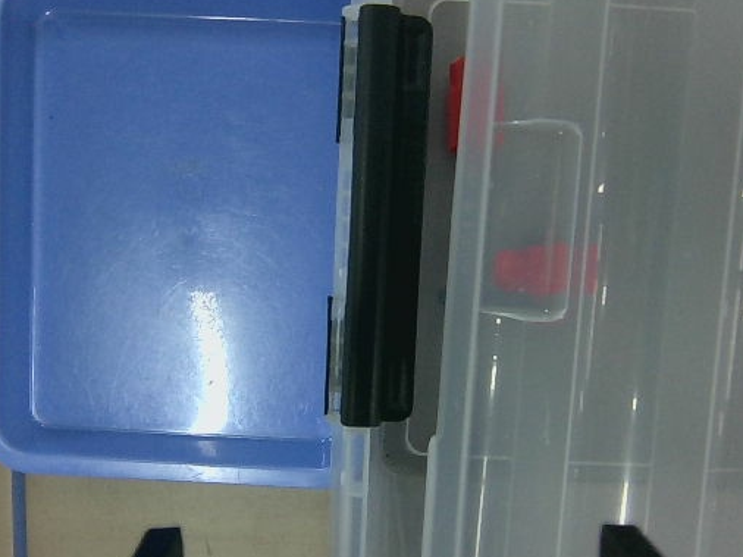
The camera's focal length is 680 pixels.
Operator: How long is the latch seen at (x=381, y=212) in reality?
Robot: About 177 mm.
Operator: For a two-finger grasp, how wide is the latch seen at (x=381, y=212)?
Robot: About 32 mm.
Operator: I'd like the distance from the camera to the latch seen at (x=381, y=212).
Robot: About 289 mm.
